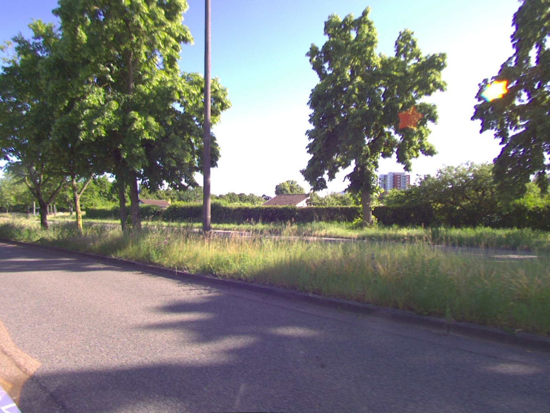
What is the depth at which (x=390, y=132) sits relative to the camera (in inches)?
1001

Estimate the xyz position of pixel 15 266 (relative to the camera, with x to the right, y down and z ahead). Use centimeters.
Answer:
(-746, 168, 940)

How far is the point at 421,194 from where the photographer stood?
27769mm

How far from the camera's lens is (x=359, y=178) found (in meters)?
22.9

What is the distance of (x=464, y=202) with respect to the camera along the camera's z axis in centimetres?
2840

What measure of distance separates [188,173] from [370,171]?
1411 centimetres

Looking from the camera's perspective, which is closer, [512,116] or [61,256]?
[61,256]

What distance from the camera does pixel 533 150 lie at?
716 inches

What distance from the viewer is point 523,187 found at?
17.4 metres

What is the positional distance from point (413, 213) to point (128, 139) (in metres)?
21.9

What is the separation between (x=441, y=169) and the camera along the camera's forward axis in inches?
1109

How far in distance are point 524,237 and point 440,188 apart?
9458mm

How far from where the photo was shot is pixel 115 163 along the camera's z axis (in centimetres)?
1224

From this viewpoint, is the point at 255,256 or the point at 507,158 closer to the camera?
the point at 255,256

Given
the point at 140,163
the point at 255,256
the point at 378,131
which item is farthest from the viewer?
the point at 378,131

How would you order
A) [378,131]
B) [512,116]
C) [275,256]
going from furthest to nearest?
[378,131] > [512,116] > [275,256]

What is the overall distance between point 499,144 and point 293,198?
2239 cm

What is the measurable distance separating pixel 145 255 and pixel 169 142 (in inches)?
237

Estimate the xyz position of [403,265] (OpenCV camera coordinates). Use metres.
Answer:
(2.35, 1.05, 6.49)

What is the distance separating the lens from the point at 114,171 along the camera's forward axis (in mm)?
12097

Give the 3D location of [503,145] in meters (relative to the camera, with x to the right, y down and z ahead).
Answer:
(12.37, -3.20, 19.49)

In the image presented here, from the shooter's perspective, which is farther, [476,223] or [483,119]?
[476,223]

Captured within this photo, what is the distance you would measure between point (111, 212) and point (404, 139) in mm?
49877
